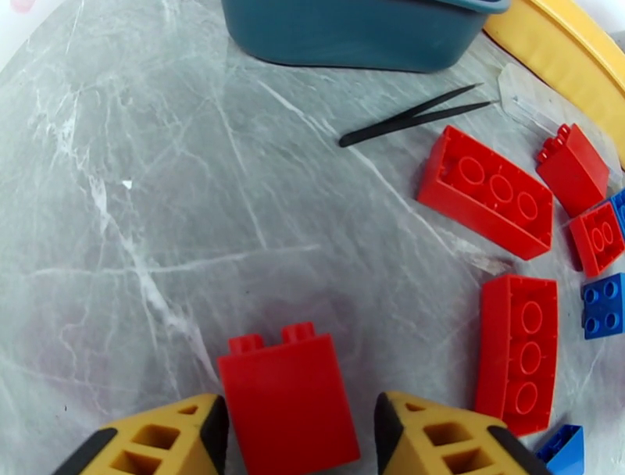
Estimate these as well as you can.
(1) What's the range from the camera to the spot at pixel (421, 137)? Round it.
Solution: 0.15 m or so.
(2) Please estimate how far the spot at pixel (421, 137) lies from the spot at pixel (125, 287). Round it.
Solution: About 0.15 m apart.
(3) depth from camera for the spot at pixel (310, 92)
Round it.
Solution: Maybe 0.15 m.
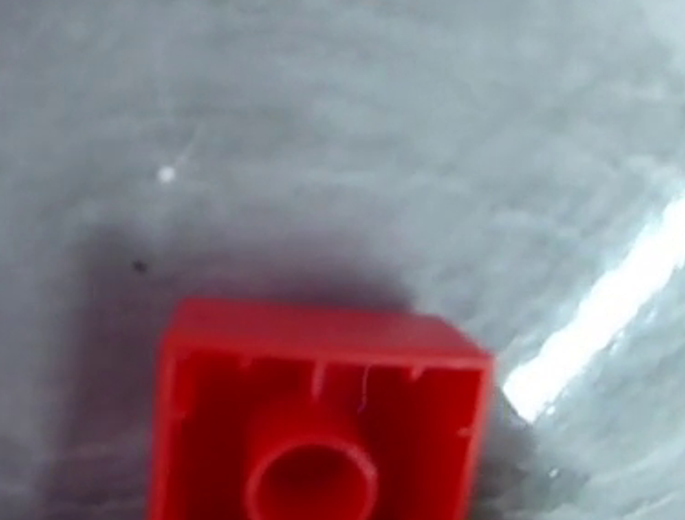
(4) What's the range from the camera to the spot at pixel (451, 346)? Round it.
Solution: 0.08 m or so.
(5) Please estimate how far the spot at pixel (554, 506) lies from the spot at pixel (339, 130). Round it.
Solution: About 0.06 m apart.
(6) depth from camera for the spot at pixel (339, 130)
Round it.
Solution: Maybe 0.09 m.
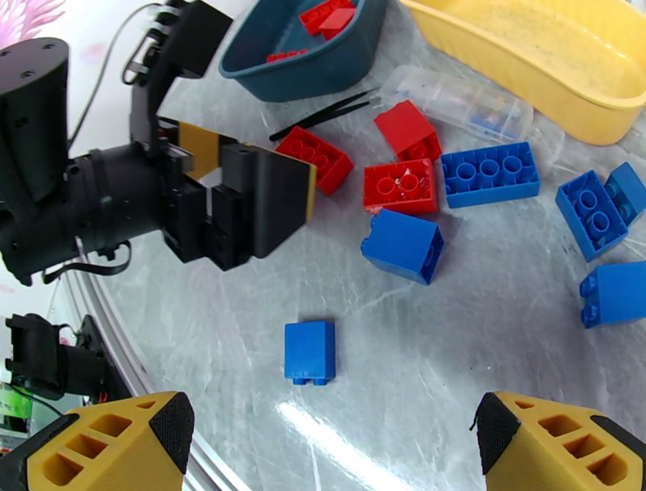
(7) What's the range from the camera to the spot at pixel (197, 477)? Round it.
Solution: 0.24 m or so.
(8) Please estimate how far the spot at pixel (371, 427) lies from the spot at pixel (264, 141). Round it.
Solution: About 0.27 m apart.
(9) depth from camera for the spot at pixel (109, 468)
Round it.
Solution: Maybe 0.04 m.
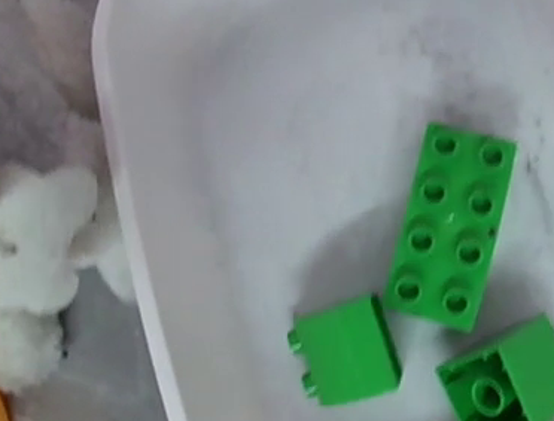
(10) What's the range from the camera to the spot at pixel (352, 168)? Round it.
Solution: 0.23 m or so.
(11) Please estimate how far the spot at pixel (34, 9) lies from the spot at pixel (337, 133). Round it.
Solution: About 0.12 m apart.
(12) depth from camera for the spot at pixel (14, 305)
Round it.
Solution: Maybe 0.18 m.
